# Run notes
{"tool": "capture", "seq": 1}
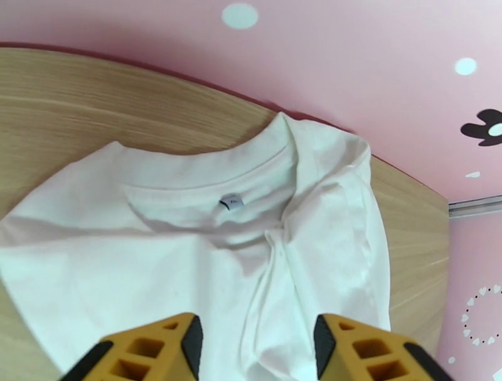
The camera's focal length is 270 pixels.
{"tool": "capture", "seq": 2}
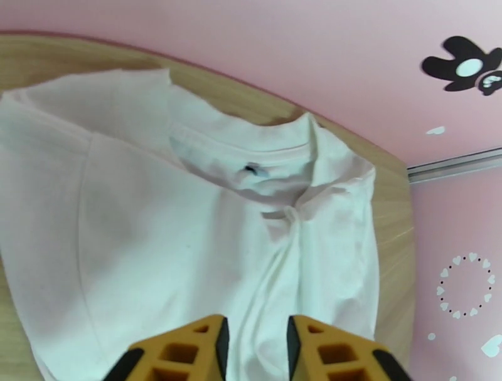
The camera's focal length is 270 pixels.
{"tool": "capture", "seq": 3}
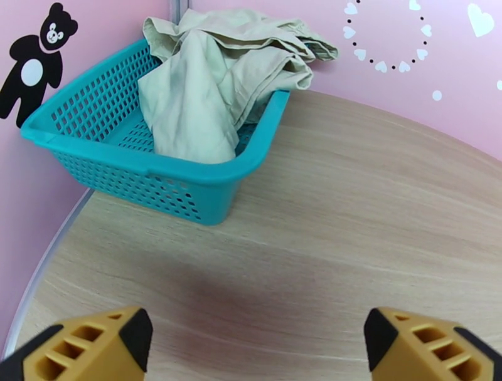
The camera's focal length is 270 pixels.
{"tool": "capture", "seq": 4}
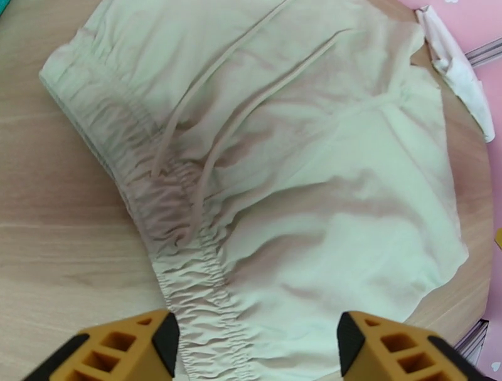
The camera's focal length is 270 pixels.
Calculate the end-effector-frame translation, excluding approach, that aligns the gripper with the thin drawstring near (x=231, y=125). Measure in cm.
1.9 left; 4.0 up
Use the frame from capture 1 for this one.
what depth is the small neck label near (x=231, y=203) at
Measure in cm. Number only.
19.0
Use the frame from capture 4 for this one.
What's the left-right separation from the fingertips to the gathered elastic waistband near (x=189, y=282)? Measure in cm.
4.5 left
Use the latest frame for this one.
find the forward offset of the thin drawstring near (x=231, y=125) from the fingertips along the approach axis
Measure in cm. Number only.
14.7
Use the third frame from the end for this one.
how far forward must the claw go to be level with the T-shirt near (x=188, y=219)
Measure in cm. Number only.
6.6
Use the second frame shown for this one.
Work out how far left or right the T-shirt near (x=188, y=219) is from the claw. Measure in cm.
3.9 left
